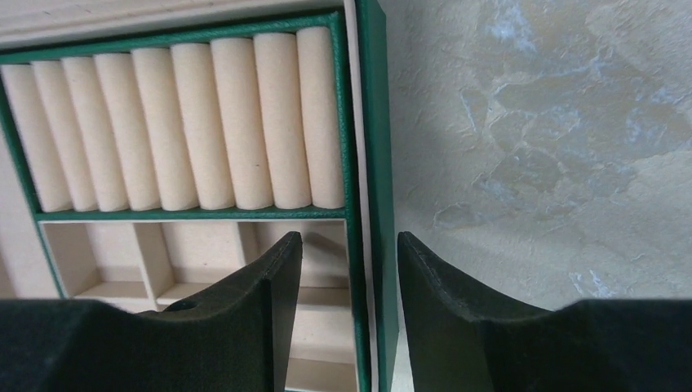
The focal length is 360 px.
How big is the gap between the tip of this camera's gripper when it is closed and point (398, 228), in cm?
4.6

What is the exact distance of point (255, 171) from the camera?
0.134 meters

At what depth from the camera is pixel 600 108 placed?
0.153 m

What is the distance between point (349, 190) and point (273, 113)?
0.037 metres

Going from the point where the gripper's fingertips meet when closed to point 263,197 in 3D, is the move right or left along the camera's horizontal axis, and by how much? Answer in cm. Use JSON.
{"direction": "left", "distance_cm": 3.3}

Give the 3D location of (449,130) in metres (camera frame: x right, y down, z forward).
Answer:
(0.046, -0.034, 0.168)

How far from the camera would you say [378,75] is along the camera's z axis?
13.4cm

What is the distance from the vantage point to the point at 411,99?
16.7 centimetres

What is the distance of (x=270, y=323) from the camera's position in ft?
0.299

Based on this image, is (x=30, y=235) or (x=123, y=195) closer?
(x=123, y=195)

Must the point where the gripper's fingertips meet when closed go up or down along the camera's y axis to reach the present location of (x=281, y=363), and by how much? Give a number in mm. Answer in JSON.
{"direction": "down", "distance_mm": 33}

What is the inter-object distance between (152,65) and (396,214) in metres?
0.125

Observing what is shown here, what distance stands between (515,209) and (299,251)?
107mm

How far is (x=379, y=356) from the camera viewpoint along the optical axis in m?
0.145

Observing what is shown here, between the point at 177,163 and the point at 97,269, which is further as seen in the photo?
the point at 97,269

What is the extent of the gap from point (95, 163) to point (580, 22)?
0.690ft

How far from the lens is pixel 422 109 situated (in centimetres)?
16.8

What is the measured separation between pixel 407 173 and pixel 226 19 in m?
0.104

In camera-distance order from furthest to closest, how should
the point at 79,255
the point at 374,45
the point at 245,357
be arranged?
the point at 79,255 > the point at 374,45 > the point at 245,357

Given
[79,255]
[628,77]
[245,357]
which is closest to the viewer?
[245,357]

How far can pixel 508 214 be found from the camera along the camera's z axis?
0.571ft

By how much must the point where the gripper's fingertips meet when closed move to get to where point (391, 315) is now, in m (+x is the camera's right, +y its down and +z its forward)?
(0.020, 0.038, 0.016)

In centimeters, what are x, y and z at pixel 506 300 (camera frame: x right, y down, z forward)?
(3.3, 2.1, 7.6)

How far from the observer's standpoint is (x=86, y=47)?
0.131 m

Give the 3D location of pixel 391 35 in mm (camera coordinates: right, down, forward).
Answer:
(18, -76, 161)

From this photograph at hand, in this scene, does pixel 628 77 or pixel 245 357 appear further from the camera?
pixel 628 77

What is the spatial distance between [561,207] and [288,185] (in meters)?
0.129
